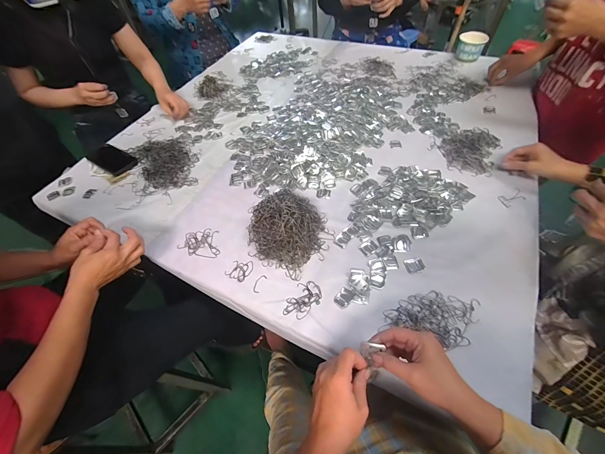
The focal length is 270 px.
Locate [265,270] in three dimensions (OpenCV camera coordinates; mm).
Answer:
(-79, 92, 567)

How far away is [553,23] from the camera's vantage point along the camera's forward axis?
1.892ft

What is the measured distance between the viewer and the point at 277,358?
0.951m

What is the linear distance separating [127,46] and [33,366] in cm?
105.4

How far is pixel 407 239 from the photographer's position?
581mm

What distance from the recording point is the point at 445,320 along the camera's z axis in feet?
1.561

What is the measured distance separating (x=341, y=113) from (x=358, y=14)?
0.722 m

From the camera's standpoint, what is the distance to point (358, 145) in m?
0.767

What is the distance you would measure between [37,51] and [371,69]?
111.6 cm

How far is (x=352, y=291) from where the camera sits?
52.0 centimetres

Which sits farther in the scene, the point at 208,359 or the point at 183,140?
the point at 208,359

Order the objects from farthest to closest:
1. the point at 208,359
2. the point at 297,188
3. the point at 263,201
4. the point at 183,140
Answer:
the point at 208,359, the point at 183,140, the point at 297,188, the point at 263,201

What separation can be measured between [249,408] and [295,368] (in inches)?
16.29

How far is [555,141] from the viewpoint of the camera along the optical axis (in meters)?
0.855

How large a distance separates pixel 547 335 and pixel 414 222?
330 millimetres

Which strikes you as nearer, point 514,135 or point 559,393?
point 559,393

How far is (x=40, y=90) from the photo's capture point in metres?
0.869

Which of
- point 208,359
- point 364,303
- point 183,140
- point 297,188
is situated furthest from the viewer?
point 208,359

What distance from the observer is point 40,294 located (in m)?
0.539

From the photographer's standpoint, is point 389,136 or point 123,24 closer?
point 389,136

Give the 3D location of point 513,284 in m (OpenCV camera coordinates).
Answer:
(0.391, 0.106, 0.496)

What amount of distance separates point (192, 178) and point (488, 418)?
77.2 centimetres

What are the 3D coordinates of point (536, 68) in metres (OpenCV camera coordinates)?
(0.822, -0.557, 0.942)
